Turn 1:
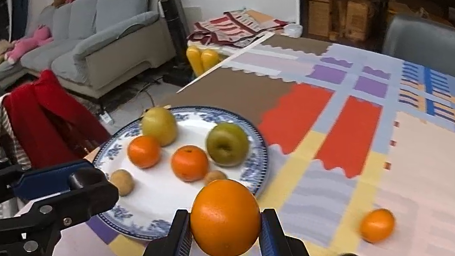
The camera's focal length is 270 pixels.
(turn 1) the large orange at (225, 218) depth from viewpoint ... 10.0 centimetres
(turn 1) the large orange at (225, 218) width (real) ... 3.1 centimetres
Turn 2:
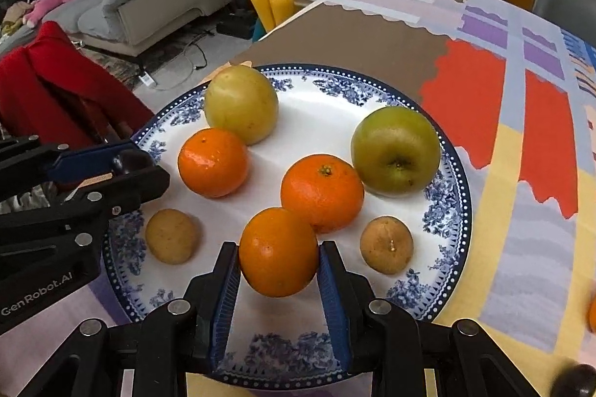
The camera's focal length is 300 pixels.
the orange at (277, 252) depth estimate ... 10.0 centimetres
